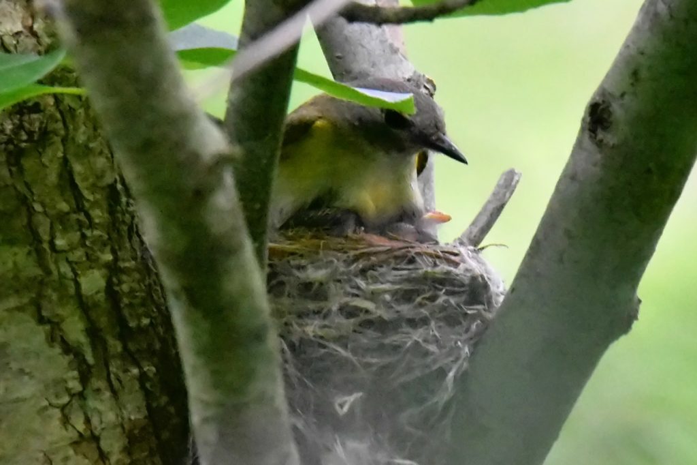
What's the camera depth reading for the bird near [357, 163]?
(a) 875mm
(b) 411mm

b

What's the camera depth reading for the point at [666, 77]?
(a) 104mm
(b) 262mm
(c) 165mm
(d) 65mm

b

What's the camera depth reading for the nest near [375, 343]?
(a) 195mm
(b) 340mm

b

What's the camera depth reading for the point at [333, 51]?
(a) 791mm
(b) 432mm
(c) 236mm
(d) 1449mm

b

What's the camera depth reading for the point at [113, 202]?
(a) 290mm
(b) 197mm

a

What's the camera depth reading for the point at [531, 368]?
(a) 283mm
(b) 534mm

a

